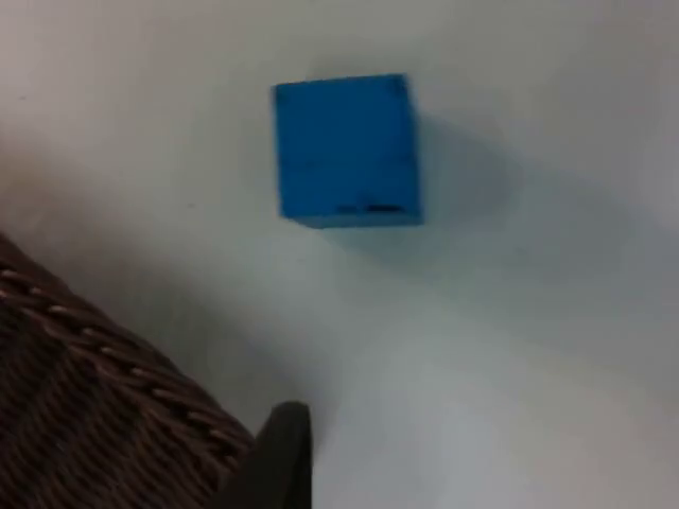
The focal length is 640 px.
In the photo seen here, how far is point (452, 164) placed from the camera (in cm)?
26.9

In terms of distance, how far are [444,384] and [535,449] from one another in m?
0.043

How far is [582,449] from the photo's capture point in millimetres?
254

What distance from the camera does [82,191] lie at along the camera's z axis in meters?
0.296

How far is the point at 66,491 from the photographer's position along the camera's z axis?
0.273 m

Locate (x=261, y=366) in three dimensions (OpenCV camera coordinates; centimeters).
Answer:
(-3.3, 4.0, 27.8)

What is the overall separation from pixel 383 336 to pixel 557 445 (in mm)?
80

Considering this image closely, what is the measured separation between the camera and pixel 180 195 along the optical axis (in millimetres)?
288

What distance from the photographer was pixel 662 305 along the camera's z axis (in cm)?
25.2

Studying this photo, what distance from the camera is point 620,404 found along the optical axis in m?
0.252

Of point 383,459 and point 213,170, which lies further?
point 213,170

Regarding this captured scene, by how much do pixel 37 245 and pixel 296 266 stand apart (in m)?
0.122

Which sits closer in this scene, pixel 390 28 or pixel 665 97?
pixel 665 97

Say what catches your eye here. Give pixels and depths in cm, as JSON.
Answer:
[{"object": "blue cube", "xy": [347, 148], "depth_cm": 22.7}]

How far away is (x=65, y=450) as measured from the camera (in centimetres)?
27.4

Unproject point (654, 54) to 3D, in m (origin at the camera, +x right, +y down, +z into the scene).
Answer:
(0.125, -0.087, 0.259)

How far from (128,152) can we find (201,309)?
3.11 inches
